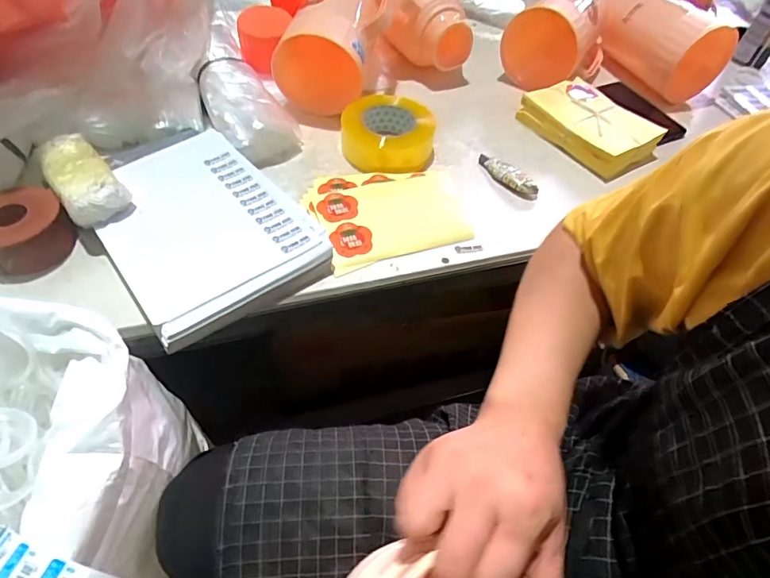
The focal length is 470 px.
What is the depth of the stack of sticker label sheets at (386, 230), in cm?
62.8
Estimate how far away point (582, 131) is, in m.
0.718
